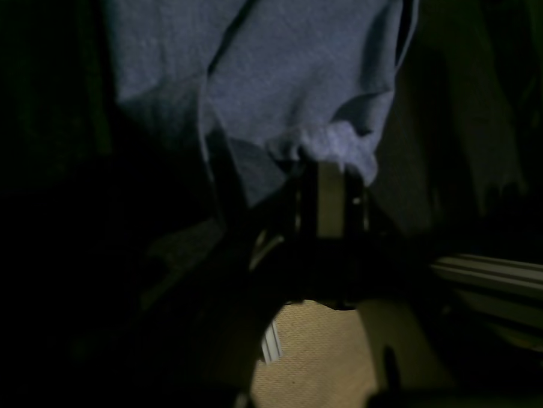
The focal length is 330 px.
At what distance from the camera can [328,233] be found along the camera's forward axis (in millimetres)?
88

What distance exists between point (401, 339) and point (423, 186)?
0.25 metres

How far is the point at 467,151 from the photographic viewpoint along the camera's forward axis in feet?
1.02

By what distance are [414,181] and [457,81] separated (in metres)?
0.12

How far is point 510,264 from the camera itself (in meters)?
0.31

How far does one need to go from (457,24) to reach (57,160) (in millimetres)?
347

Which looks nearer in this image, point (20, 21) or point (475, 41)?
point (20, 21)

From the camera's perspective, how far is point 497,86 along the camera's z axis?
0.34m

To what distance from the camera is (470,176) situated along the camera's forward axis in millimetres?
314

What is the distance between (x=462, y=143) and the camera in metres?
0.31

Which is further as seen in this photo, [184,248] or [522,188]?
[522,188]

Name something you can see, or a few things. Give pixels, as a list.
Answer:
- t-shirt (292, 62)

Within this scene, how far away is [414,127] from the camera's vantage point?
0.896 feet

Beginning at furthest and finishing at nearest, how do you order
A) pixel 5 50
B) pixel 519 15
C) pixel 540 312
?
1. pixel 519 15
2. pixel 540 312
3. pixel 5 50

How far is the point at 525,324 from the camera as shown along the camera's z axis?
26.9 centimetres

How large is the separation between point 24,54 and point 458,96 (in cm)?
32.7

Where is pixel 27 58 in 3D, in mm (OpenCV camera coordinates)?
(-106, -64, 161)

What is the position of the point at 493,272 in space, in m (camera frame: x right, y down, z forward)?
(0.227, 0.071, 0.302)
